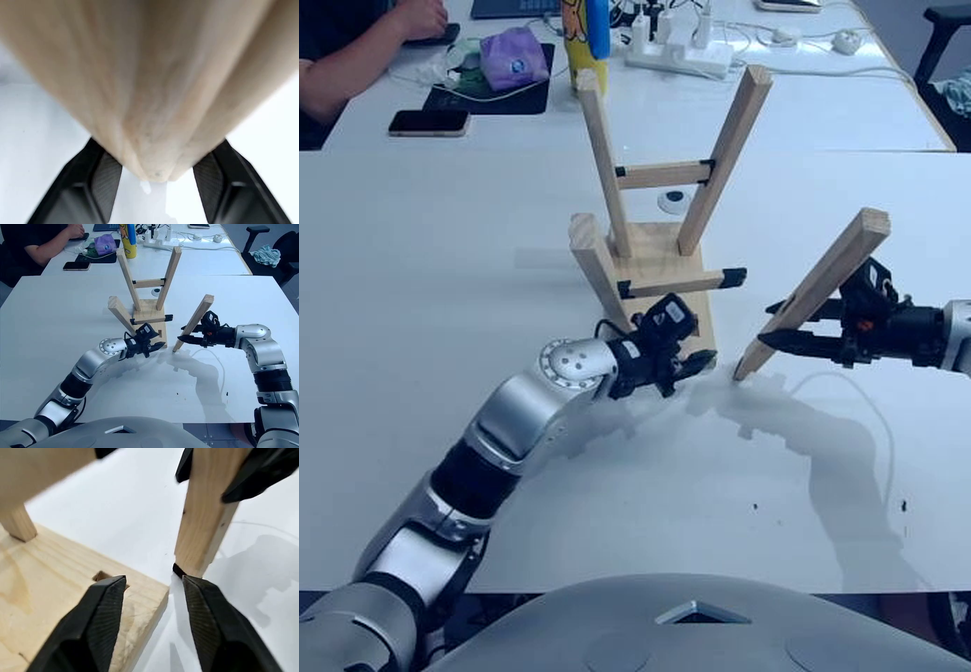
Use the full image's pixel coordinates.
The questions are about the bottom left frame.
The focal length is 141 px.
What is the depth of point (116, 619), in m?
0.08
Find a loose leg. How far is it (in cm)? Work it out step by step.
Pixel: (206, 518)
Opposite edges: (184, 505), (233, 514)
Size in pixels = sqrt((233 - 184)^2 + (514 - 505)^2) = 50 px
True size: about 3.8 cm
Depth = focal length * true size / size in pixels = 141 * 3.8 / 50 = 10.7 cm
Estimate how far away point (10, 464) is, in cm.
6.7
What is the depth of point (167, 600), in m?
0.14
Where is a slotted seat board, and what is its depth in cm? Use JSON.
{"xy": [41, 574], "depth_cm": 14.2}
